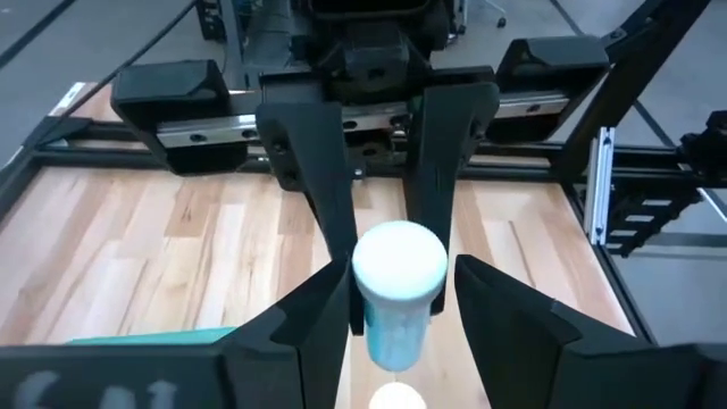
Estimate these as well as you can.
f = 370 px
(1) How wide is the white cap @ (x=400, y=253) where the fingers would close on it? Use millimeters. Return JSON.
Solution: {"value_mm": 26}
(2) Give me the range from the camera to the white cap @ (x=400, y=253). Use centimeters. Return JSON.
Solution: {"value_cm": 10.2}
